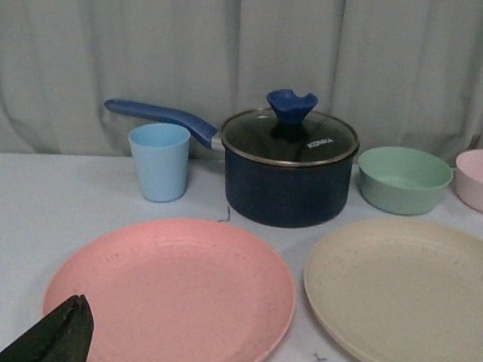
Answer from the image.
State whether the pink plate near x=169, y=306 appears left or right of the gripper.

left

Suppose you drive the end effector forward by 8 in. Would you still come up short of the pink plate? Yes or no?

yes

